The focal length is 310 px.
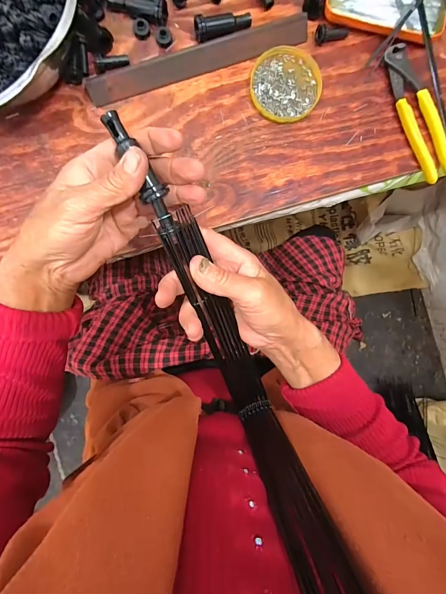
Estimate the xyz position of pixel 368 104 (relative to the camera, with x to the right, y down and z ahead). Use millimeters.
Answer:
(179, -238, 383)

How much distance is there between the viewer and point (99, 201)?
217 millimetres

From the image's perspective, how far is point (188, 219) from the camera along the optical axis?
0.853 ft

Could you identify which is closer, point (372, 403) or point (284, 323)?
point (284, 323)

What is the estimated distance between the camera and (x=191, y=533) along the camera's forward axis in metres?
0.169

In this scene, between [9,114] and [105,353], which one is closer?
[9,114]

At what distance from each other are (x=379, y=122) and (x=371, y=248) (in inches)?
32.12

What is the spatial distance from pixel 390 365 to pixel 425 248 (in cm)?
43.1

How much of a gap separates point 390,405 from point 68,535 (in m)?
1.225

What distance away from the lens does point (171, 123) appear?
37.0 centimetres

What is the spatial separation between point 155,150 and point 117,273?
0.361 meters

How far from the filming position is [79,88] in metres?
0.363

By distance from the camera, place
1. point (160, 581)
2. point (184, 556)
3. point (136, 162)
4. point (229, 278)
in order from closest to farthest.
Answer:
1. point (160, 581)
2. point (184, 556)
3. point (136, 162)
4. point (229, 278)

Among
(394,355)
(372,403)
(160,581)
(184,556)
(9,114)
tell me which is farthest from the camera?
(394,355)

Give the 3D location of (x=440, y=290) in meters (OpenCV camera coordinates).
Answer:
(0.750, -0.021, 1.069)

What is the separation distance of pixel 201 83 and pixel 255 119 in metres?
0.077

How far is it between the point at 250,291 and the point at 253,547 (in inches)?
6.45

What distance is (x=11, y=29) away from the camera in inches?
12.55

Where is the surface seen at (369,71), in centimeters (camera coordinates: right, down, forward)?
(18.1, -27.9, 38.3)

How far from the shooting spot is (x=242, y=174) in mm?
374

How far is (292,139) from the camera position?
38.1 cm

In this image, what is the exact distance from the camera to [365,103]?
1.254 feet

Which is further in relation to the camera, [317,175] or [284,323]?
[317,175]
